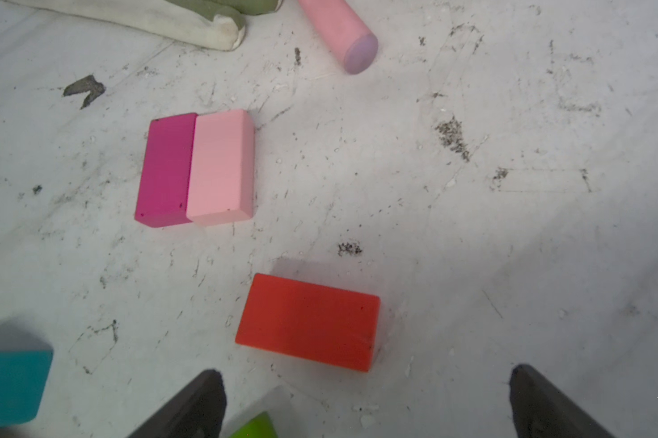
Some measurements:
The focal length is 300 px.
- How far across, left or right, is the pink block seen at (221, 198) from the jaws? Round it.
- left: 3 inches
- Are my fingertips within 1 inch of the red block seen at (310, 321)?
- nope
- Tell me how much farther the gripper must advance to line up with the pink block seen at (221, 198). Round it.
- 3 inches
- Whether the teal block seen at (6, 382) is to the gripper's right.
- nope
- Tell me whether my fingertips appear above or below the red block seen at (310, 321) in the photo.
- below
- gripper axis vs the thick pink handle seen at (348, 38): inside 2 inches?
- nope
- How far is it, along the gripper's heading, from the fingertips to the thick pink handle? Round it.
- 5 inches
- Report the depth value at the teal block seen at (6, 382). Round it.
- 6 inches
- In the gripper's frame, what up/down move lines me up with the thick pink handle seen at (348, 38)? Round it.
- up: 4 inches
